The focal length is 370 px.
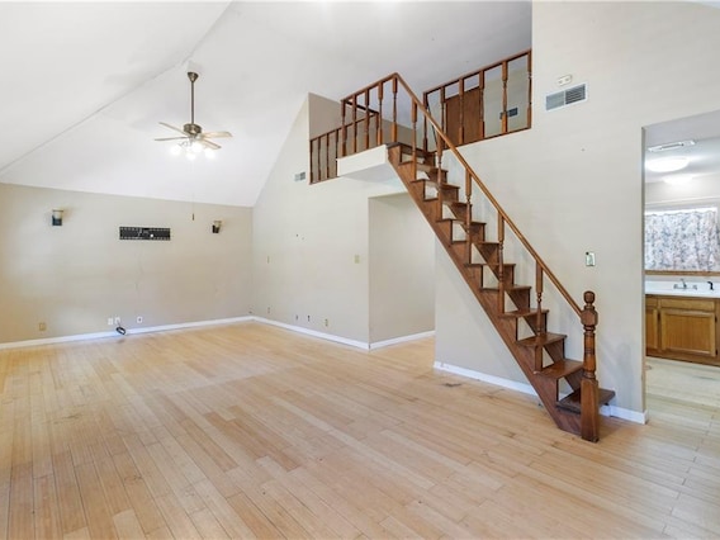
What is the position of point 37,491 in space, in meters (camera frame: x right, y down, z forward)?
(-1.99, 1.36, 2.30)

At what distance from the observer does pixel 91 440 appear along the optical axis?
116 inches

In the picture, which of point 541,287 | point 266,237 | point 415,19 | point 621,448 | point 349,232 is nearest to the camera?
point 621,448

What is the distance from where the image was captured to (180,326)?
774 centimetres

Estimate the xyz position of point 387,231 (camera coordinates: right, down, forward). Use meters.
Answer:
(0.45, -0.62, 5.91)

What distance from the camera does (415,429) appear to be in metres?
3.03

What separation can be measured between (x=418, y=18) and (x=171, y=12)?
2850 millimetres

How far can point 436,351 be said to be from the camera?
4.65m

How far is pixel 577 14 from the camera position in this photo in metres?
3.28

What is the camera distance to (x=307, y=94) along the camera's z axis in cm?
656

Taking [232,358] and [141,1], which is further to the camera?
[232,358]

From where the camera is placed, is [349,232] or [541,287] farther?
[349,232]

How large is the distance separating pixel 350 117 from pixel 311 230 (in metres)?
2.38

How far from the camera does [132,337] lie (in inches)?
269

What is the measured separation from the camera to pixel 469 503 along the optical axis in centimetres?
209

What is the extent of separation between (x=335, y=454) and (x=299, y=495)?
493 millimetres

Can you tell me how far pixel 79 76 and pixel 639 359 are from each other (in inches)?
231

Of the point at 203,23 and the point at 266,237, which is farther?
the point at 266,237

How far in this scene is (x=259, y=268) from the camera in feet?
27.8

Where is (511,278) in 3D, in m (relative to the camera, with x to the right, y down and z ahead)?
(1.63, 0.09, 3.88)

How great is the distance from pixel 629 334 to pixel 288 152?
6.27 m

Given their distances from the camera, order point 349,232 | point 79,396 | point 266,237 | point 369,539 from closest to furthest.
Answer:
point 369,539
point 79,396
point 349,232
point 266,237

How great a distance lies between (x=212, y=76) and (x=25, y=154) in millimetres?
3008
